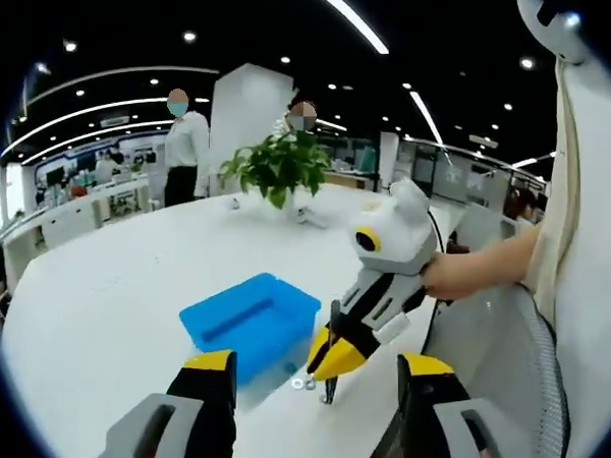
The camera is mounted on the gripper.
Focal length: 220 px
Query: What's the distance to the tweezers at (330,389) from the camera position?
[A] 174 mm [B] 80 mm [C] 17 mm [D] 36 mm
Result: A
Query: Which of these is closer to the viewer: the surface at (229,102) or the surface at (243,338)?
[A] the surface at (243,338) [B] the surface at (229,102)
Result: A
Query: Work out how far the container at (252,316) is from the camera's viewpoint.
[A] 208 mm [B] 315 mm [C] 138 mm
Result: B
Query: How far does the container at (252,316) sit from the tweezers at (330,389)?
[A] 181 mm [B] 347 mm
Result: A
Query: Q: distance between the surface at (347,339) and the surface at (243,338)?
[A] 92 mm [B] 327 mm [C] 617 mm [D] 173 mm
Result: D
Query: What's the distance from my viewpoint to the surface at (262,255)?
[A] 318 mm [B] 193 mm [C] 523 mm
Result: C
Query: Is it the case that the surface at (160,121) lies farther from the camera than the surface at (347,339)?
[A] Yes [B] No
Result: A
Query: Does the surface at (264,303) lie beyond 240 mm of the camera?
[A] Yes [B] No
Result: A
